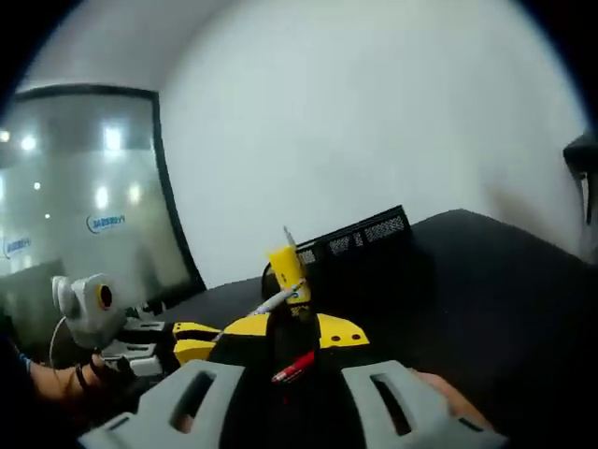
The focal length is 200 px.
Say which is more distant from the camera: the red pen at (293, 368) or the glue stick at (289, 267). It's the glue stick.
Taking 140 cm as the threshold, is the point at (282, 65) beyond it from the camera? No.
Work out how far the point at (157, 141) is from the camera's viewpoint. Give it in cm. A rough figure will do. 101 cm or so.
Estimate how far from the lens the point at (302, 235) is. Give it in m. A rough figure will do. Approximately 0.68 m.
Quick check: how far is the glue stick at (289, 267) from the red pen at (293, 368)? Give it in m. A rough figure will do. Just about 0.13 m.
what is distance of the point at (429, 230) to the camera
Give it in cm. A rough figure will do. Somewhere near 39 cm.
